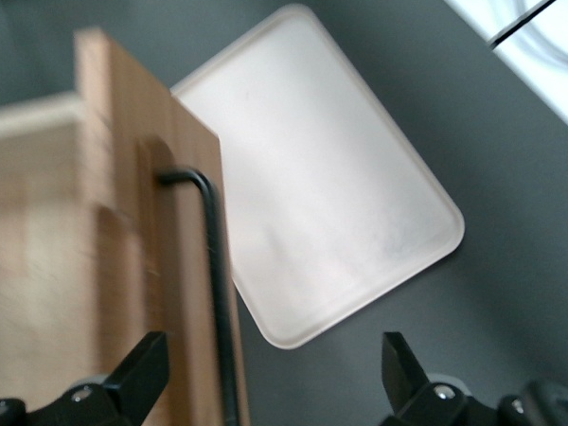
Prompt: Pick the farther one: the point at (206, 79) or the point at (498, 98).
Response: the point at (206, 79)

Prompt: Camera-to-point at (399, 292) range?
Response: around 42.5 centimetres

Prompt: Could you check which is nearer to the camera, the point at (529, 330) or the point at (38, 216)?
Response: the point at (38, 216)

